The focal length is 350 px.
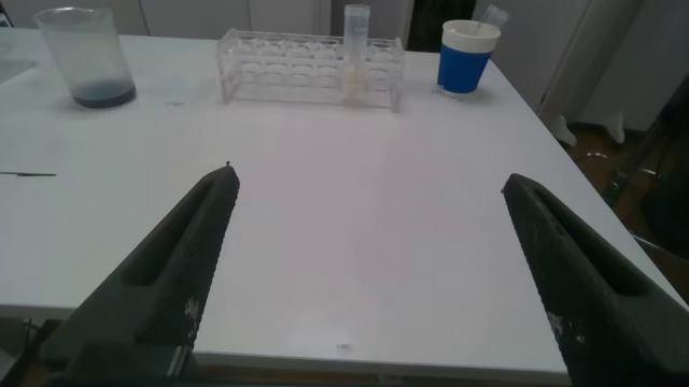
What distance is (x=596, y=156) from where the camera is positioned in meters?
1.643

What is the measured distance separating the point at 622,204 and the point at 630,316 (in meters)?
1.748

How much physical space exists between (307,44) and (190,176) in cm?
26.4

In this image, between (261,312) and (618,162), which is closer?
(261,312)

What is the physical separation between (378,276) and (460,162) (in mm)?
189

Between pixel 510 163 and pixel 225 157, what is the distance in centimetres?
31.8

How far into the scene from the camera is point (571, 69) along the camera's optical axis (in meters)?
1.493

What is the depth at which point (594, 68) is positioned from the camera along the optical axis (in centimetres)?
161.0

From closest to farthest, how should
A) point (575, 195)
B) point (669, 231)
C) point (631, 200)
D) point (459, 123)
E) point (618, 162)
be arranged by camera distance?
point (575, 195) < point (459, 123) < point (669, 231) < point (631, 200) < point (618, 162)

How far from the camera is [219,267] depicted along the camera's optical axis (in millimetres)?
271

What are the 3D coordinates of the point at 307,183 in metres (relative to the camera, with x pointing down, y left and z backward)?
(-0.014, 0.035, -0.353)

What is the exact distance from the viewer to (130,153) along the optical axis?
37.9 cm

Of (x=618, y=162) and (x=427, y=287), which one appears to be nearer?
(x=427, y=287)

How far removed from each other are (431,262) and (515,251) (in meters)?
0.077

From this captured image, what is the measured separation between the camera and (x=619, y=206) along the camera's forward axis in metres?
1.417

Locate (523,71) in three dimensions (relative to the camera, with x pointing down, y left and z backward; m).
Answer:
(-0.547, -0.787, -1.504)

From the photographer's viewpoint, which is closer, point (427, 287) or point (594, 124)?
point (427, 287)

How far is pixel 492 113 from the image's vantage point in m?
0.485

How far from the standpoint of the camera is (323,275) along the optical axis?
0.884ft

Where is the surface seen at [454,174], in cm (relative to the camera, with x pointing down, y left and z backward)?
(-2.4, -12.1, -37.6)

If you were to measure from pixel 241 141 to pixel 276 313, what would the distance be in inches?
9.00

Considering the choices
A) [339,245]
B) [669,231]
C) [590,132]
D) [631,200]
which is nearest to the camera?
[339,245]

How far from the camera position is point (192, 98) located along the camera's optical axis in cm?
47.9
